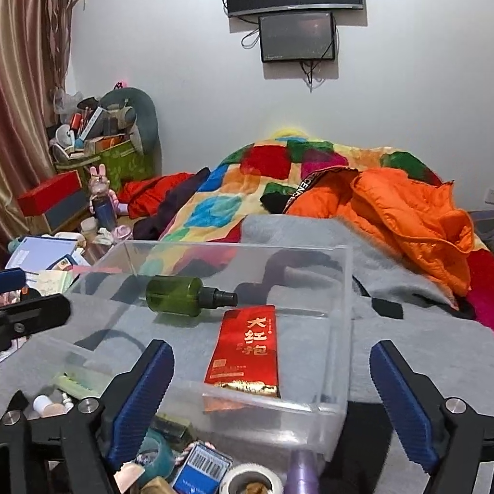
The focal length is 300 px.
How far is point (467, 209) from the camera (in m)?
1.607
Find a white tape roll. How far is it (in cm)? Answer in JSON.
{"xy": [255, 491], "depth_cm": 15.0}
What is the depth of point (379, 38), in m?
1.156
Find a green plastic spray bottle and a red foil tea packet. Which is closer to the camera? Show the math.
Green plastic spray bottle: pixel (179, 295), depth ≈ 29.4 cm
Red foil tea packet: pixel (244, 351), depth ≈ 24.7 cm
Comparison: 24.7 < 29.4
Closer to the camera: red foil tea packet
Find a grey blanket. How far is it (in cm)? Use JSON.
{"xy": [420, 348], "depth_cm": 23.8}
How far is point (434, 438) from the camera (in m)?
0.062
